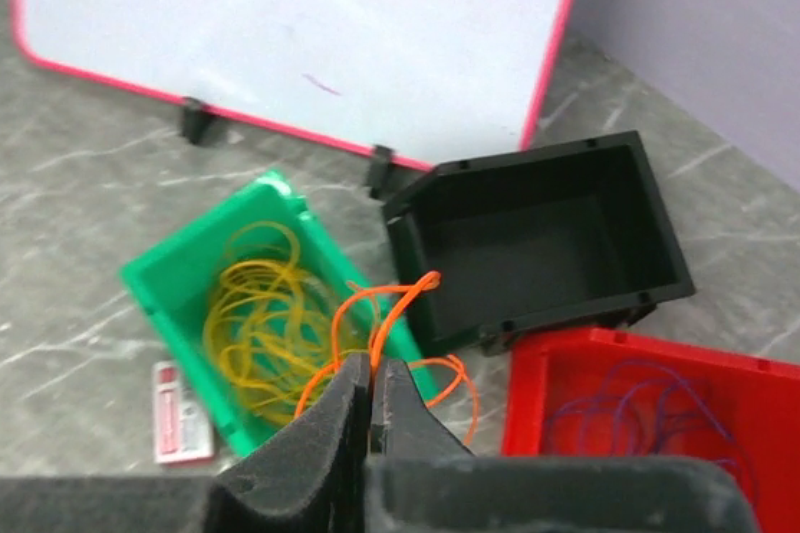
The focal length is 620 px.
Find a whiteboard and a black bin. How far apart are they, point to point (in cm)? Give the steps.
Whiteboard: at (359, 51), depth ≈ 43.7 cm
Black bin: at (537, 224), depth ≈ 48.4 cm
Difference across the image ≈ 17.9 cm
Depth difference = 48.4 - 43.7 = 4.7 cm
Total distance = √(difference across the image² + depth difference²) = √(17.9² + 4.7²) = 18.5 cm
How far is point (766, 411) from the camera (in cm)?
39.9
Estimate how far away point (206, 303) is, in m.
0.451
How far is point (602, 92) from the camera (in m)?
0.524
